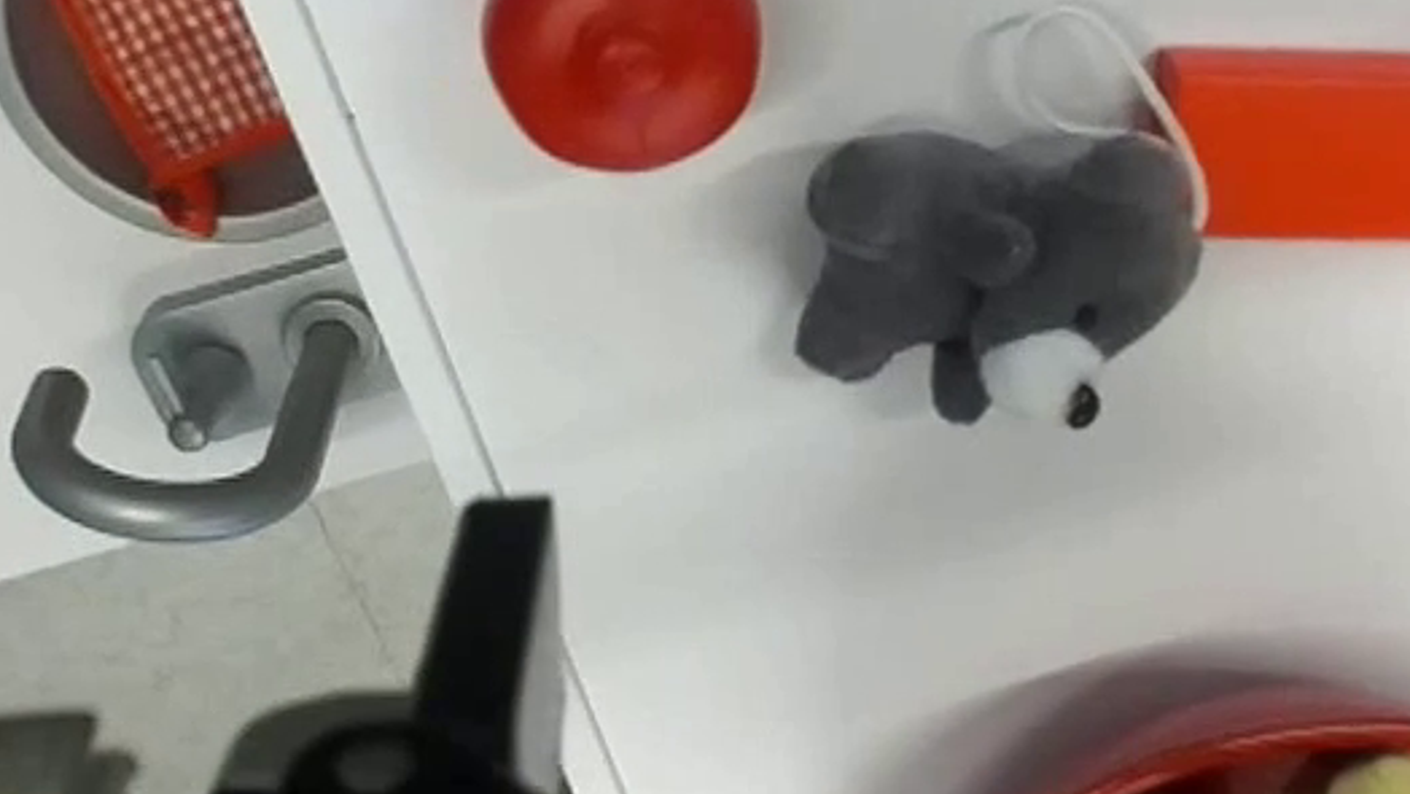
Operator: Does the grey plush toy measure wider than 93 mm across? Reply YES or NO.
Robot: NO
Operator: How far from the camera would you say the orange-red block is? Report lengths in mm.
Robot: The camera is 320 mm from the orange-red block.
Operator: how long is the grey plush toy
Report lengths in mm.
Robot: I'd put the grey plush toy at 59 mm.
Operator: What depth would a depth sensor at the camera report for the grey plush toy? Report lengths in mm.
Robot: 298 mm or so.
